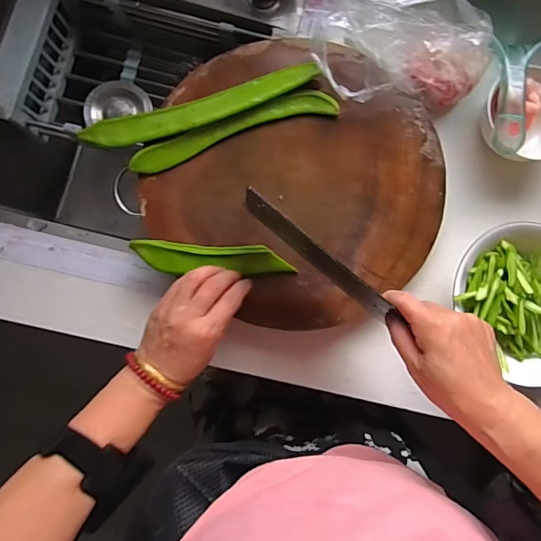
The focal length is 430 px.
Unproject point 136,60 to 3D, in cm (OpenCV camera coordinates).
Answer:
(-18.4, -29.4, 60.0)

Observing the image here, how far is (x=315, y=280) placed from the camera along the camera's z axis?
0.47 meters

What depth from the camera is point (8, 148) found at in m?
0.56

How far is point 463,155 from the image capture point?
0.54m

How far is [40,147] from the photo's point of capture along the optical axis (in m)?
0.61

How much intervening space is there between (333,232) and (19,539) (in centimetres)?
35.9

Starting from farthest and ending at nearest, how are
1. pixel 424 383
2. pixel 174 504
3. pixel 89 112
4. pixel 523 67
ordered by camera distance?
pixel 89 112
pixel 523 67
pixel 174 504
pixel 424 383

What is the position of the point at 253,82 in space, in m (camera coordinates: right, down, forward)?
(-0.018, -0.210, 0.469)

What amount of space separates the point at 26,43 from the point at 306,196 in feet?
1.25

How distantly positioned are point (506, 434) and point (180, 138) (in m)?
0.41

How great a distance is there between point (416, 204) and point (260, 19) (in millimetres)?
312

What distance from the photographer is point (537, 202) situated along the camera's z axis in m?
0.50

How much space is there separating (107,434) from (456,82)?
19.95 inches

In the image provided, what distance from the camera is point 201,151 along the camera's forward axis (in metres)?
0.48

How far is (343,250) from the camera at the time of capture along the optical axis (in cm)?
47.9

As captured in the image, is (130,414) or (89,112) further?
(89,112)

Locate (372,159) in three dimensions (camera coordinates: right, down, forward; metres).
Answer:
(0.118, -0.128, 0.477)

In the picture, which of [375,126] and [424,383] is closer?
[424,383]

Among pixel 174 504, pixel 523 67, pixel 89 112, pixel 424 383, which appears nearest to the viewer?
pixel 424 383

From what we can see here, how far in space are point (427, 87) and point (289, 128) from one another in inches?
6.79

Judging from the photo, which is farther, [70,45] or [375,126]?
[70,45]

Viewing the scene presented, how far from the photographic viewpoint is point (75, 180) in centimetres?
70.9

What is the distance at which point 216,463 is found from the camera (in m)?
0.41
